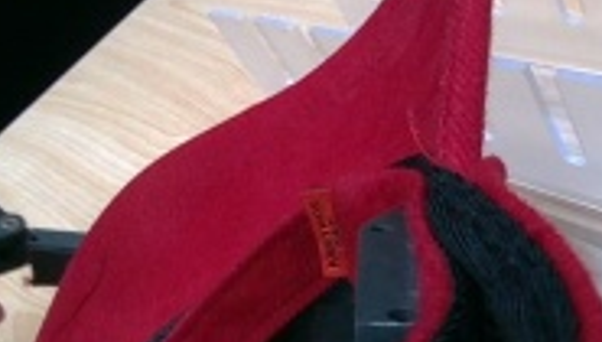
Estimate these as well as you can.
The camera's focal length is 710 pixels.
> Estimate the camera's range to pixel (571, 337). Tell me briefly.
Estimated at 2.7 inches.
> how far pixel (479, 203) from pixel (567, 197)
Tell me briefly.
Roughly 6.7 inches.
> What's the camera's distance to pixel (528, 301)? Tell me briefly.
Estimated at 3.0 inches.
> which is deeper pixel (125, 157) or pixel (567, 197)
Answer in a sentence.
That would be pixel (125, 157).
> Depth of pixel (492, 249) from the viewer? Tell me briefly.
Somewhere near 3.4 inches.
